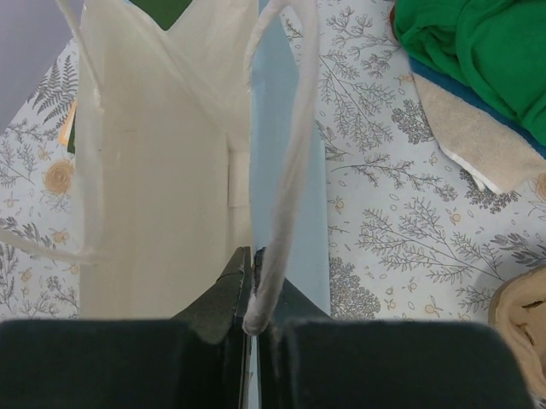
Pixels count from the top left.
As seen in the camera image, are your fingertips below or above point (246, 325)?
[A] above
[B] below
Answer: A
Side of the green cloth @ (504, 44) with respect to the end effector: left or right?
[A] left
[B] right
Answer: B
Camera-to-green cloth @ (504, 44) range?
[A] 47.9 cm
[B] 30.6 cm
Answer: B
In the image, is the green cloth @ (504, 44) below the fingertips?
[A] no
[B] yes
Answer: A
